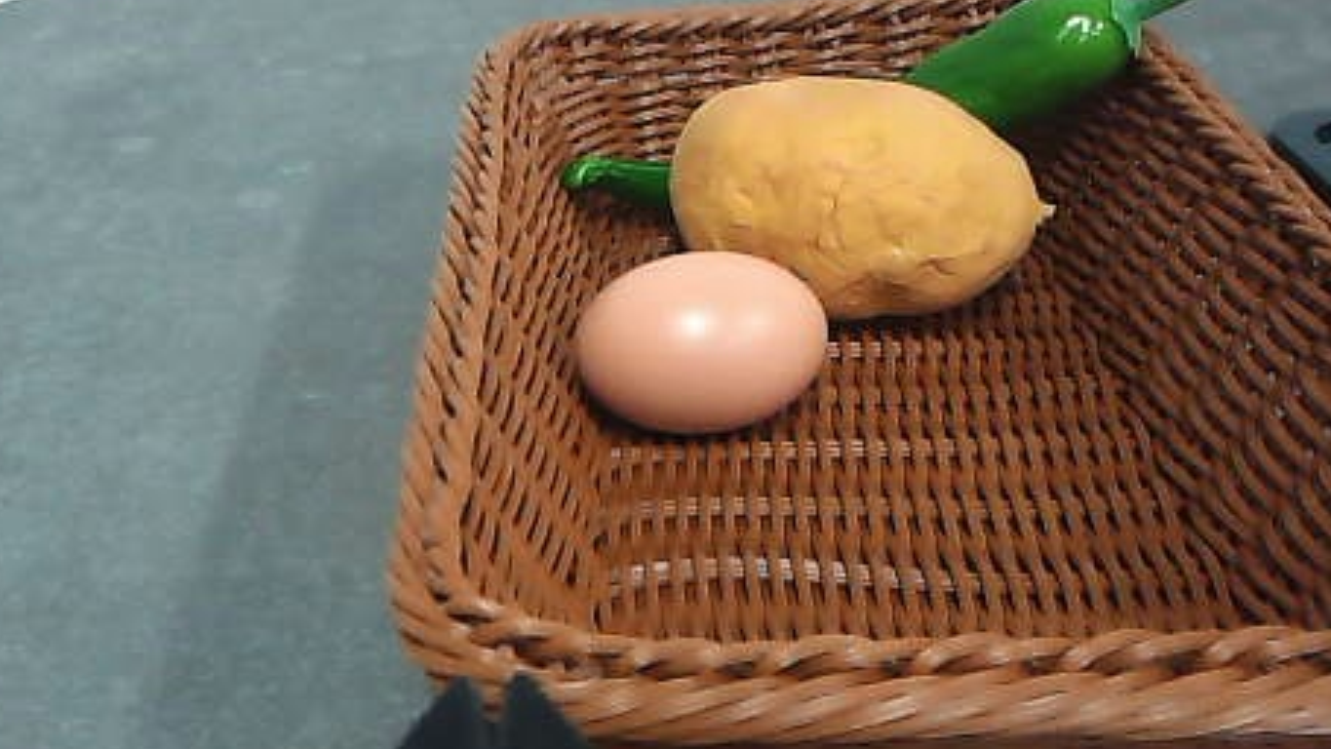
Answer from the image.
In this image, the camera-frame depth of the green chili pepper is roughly 36 cm.
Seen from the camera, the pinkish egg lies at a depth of 30 cm.
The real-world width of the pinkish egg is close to 6 cm.
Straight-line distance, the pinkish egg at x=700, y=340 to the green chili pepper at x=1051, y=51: 15 cm.
